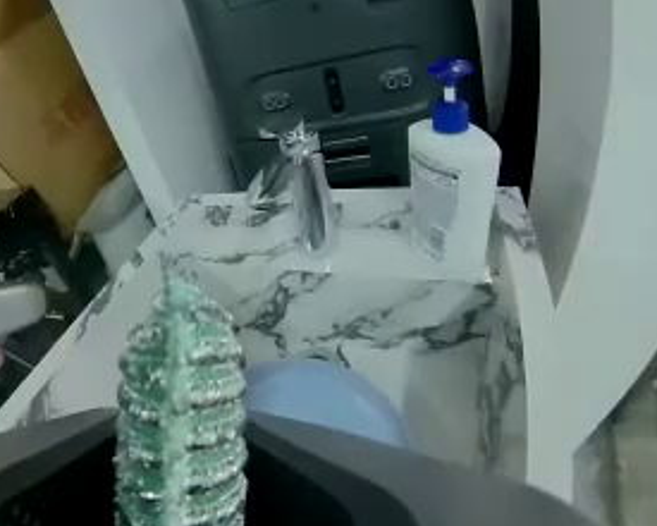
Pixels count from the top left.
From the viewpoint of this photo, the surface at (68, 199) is 695 millimetres away.
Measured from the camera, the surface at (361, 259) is 423 millimetres away.
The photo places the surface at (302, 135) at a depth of 346 millimetres.
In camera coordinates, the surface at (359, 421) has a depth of 402 millimetres.
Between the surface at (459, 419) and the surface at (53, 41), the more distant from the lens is the surface at (53, 41).
